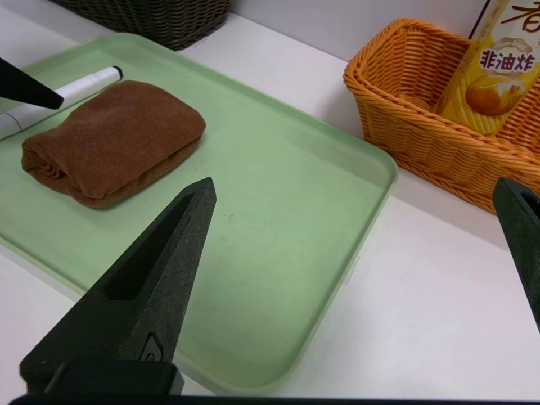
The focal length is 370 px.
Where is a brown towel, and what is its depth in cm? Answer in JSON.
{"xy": [127, 136], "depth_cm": 27.7}
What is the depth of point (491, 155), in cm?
29.5
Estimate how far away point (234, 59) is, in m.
0.471
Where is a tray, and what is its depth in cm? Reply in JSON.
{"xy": [304, 180], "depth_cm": 35.0}
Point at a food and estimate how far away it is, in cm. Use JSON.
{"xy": [527, 28], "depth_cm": 28.1}
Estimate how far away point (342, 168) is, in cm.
37.0
